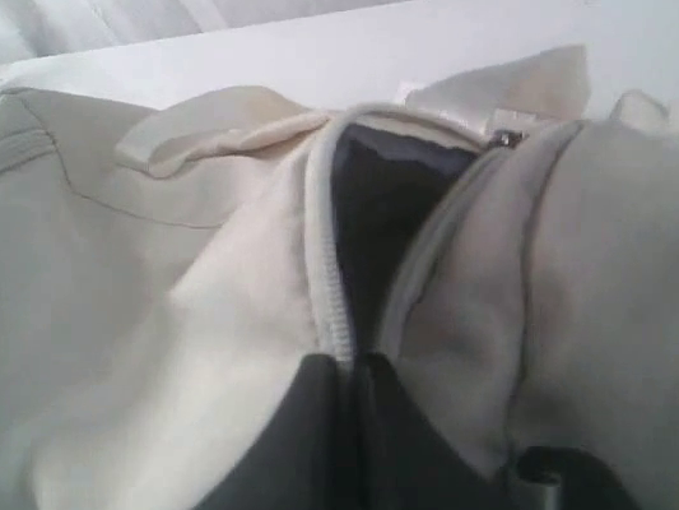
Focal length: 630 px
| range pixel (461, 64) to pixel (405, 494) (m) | 0.47 |
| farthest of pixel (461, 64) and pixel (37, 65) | pixel (37, 65) |
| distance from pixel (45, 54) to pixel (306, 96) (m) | 0.94 |
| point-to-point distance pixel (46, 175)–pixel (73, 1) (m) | 0.84 |
